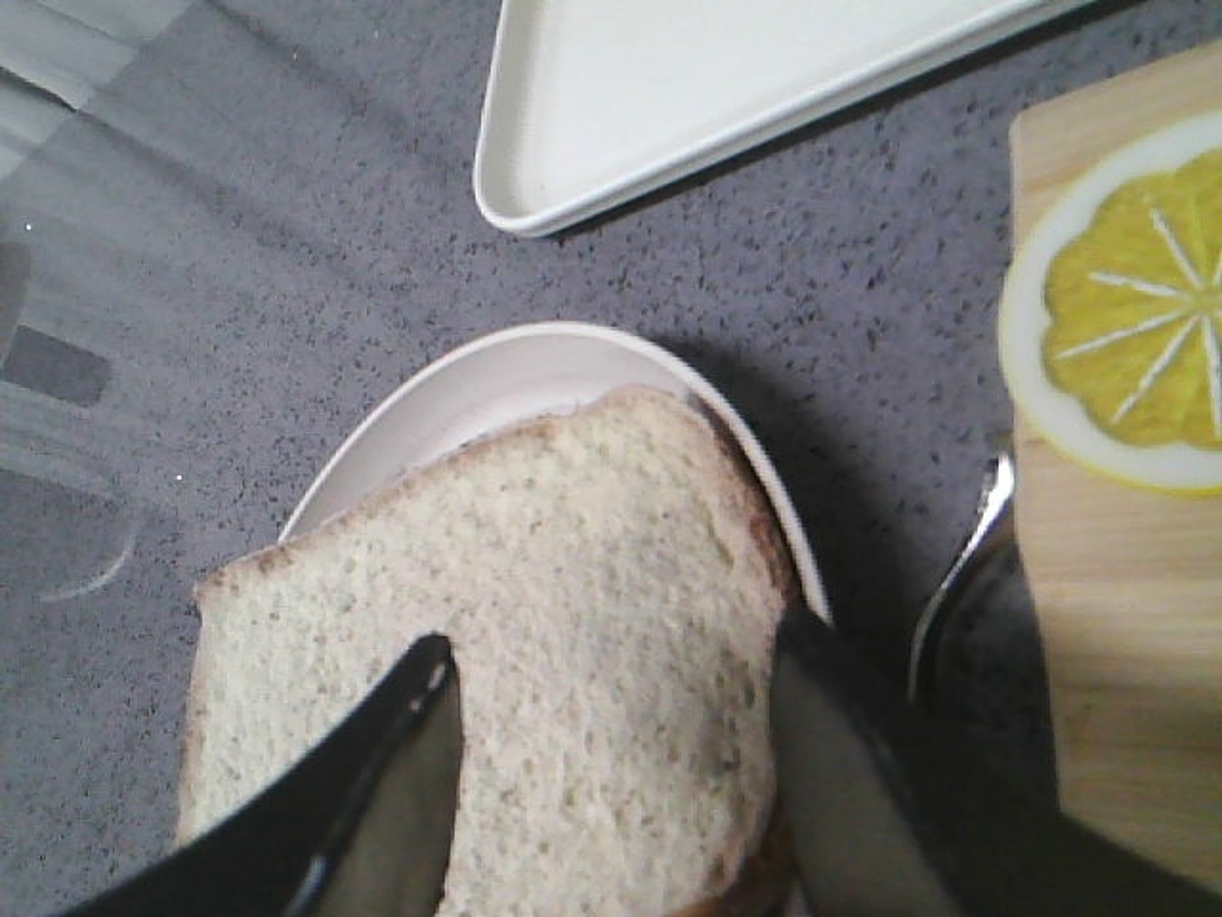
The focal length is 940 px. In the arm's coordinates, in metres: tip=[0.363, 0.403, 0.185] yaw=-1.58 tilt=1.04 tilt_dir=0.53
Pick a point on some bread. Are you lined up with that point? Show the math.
Bread: at (596, 554)
Going straight down, the gripper lands at: (767, 726)
Error right in the picture ≈ -0.029 m
Error up in the picture ≈ 0.032 m
Picture right, in the arm's axes = (cos(yaw), sin(yaw)) = (cos(-1.58), sin(-1.58)) = (-0.009, -1.000)
Picture up, in the arm's axes = (-sin(yaw), cos(yaw)) = (1.000, -0.009)
Move = error right × picture right + error up × picture up = -0.029 × (-0.009, -1.000) + 0.032 × (1.000, -0.009) = (0.032, 0.029) m
Goal = tip + move = (0.363, 0.403) + (0.032, 0.029) = (0.395, 0.432) m
Distance to move = √(0.032² + 0.029²) = 0.043 m
Lined up (within 0.02 m)? 0.043 ≥ 0.02, so no
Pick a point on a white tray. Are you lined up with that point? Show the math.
White tray: at (617, 96)
Going straight down, the gripper lands at: (767, 726)
Error right in the picture ≈ -0.055 m
Error up in the picture ≈ 0.191 m
Picture right, in the arm's axes = (cos(yaw), sin(yaw)) = (cos(-1.58), sin(-1.58)) = (-0.009, -1.000)
Picture up, in the arm's axes = (-sin(yaw), cos(yaw)) = (1.000, -0.009)
Move = error right × picture right + error up × picture up = -0.055 × (-0.009, -1.000) + 0.191 × (1.000, -0.009) = (0.191, 0.053) m
Goal = tip + move = (0.363, 0.403) + (0.191, 0.053) = (0.554, 0.456) m
Distance to move = √(0.191² + 0.053²) = 0.198 m
Lined up (within 0.02 m)? 0.198 ≥ 0.02, so no
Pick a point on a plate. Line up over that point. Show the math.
Plate: at (520, 373)
Going straight down, the gripper lands at: (767, 726)
Error right in the picture ≈ -0.072 m
Error up in the picture ≈ 0.094 m
Picture right, in the arm's axes = (cos(yaw), sin(yaw)) = (cos(-1.58), sin(-1.58)) = (-0.009, -1.000)
Picture up, in the arm's axes = (-sin(yaw), cos(yaw)) = (1.000, -0.009)
Move = error right × picture right + error up × picture up = -0.072 × (-0.009, -1.000) + 0.094 × (1.000, -0.009) = (0.095, 0.071) m
Goal = tip + move = (0.363, 0.403) + (0.095, 0.071) = (0.458, 0.474) m
Distance to move = √(0.095² + 0.071²) = 0.119 m
Lined up before moving (within 0.02 m)? 0.119 ≥ 0.02, so no
